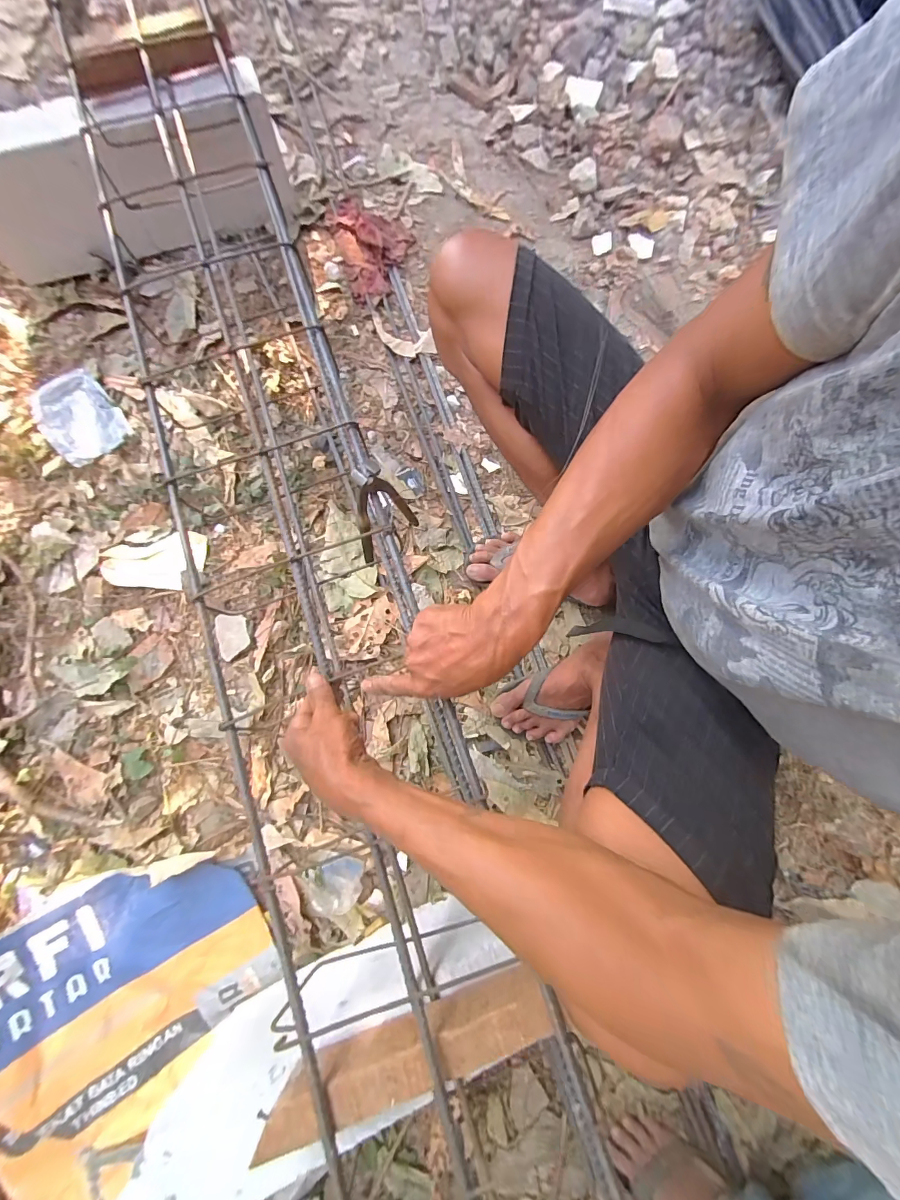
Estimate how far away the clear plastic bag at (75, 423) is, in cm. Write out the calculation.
Edges: (49, 381), (108, 454)
Real size ≈ 18.0 cm
Size in the image = √((108 - 49)² + (454 - 381)²) = 94 px
Focal length ≈ 410 px
Depth = focal length × real size / size in the image = 410 × 18.0 / 94 = 78.5 cm
